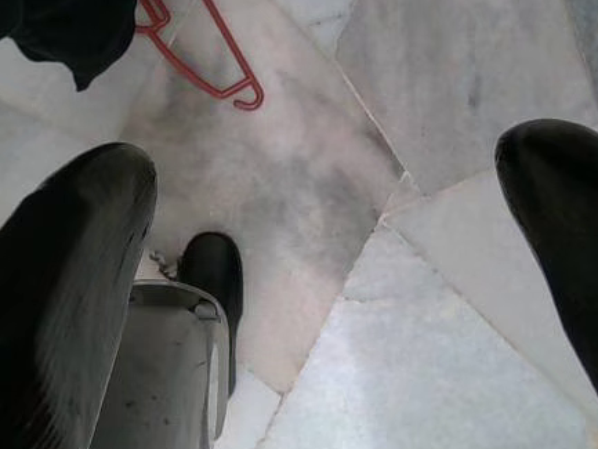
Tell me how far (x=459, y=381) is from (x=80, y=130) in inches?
20.59

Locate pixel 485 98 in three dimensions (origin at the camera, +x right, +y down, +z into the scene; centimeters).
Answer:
(21.9, -14.9, 66.6)

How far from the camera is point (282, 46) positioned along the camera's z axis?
646 mm

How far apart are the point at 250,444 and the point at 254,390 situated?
0.060 meters

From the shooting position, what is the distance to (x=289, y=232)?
65.0 cm

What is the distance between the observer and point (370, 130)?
0.656m

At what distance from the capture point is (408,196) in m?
0.659

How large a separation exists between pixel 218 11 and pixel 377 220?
0.308 m

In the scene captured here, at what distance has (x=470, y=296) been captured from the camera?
2.178 feet

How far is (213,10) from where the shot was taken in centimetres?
63.7

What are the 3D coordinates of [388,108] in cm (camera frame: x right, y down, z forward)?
(10.5, -13.7, 65.7)

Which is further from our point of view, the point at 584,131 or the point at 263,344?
the point at 263,344

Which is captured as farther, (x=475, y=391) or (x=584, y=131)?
(x=475, y=391)

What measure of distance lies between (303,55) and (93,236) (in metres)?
0.613

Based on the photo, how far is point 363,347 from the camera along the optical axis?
65.7cm

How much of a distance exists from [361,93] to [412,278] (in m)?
0.222

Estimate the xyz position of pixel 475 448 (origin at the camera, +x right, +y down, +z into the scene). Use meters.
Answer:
(0.198, 0.251, 0.669)

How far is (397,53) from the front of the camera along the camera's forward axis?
65.8 cm

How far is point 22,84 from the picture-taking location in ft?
2.048

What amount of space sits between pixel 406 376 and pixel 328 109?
0.318 meters
